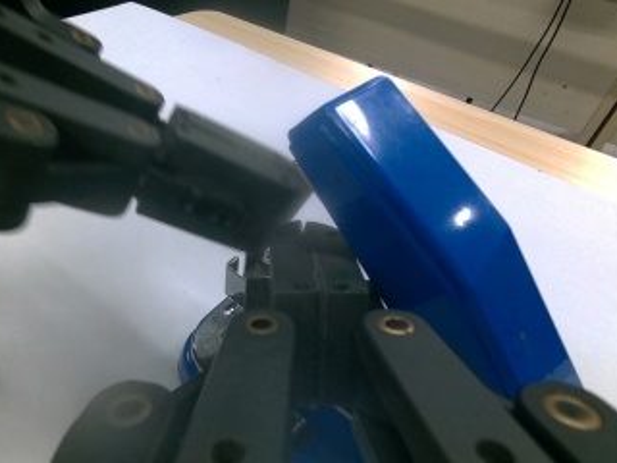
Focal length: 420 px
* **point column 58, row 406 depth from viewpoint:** 0.124 metres
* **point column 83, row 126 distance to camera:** 0.073 metres
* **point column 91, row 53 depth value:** 0.099 metres
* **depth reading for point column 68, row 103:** 0.074 metres
